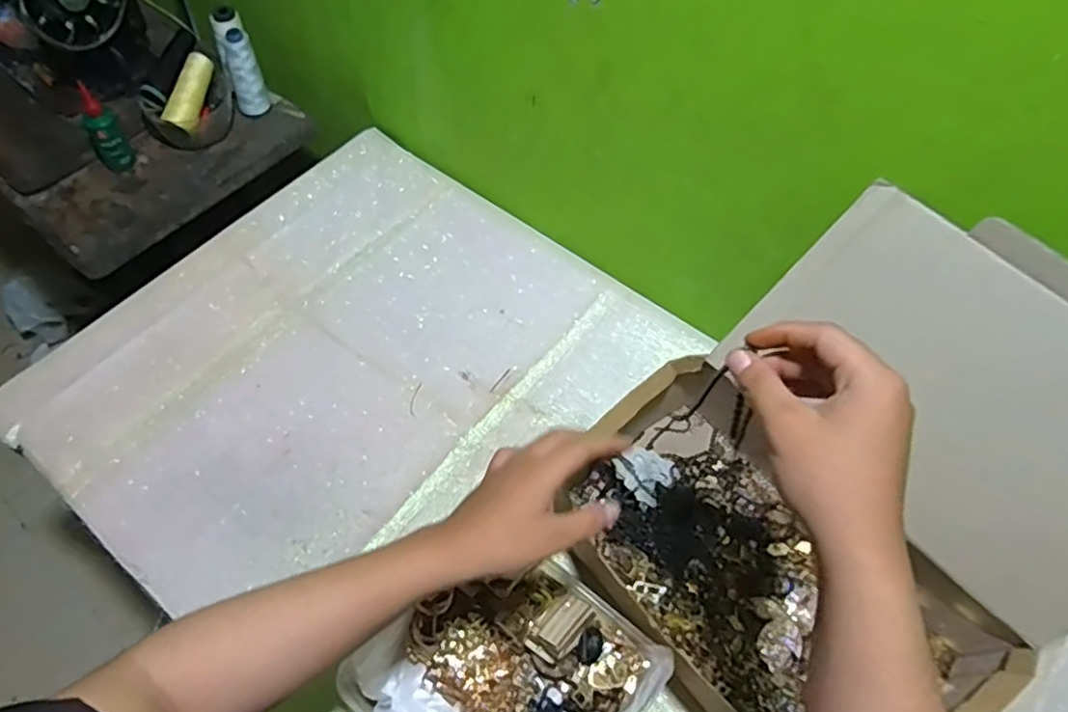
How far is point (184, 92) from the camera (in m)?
0.889
